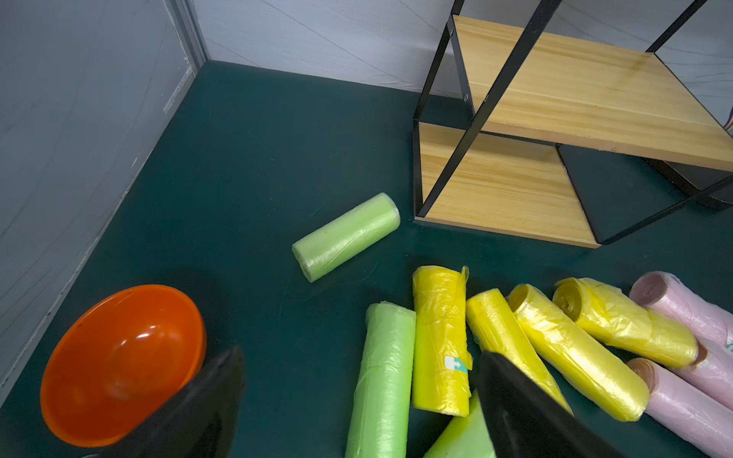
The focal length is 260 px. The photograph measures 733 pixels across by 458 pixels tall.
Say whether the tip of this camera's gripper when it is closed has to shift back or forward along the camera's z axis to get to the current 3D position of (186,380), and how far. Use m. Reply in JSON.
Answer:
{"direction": "forward", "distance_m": 0.114}

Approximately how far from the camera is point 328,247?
0.297 meters

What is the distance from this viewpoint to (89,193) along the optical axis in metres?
0.339

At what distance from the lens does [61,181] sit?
0.305m

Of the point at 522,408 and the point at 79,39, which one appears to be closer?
the point at 522,408

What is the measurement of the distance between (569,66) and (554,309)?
0.262m

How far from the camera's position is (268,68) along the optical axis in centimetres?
54.1

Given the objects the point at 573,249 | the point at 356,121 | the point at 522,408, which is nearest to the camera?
the point at 522,408

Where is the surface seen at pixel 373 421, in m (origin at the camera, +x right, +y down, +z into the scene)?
(0.009, 0.163, 0.224)

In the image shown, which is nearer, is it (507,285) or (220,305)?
(220,305)

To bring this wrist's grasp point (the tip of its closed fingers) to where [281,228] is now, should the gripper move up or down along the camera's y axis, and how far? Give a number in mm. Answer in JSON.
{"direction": "up", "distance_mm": 43}

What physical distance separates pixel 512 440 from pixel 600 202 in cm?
52.8

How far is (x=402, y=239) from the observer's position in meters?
0.361

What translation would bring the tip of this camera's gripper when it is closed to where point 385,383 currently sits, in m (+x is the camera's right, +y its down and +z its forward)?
(0.021, 0.089, 0.141)

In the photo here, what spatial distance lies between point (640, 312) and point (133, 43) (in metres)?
0.748

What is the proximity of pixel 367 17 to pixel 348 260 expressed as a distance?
1.352ft

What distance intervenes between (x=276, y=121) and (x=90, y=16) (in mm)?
241

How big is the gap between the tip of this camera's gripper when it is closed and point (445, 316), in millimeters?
194

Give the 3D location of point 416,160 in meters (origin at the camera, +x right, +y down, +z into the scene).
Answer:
(0.088, -0.096, 0.427)

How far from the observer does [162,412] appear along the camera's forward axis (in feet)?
0.215

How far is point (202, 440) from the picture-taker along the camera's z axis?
0.261ft

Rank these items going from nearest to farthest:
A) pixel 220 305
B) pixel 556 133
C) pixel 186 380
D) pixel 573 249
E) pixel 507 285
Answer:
pixel 186 380 < pixel 556 133 < pixel 220 305 < pixel 507 285 < pixel 573 249

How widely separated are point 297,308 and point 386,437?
0.147 metres

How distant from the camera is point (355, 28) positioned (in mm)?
477

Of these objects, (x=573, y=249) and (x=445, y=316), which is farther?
(x=573, y=249)

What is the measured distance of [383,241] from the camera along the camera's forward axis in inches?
13.99

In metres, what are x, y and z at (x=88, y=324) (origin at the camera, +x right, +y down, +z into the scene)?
(-0.236, 0.083, 0.221)
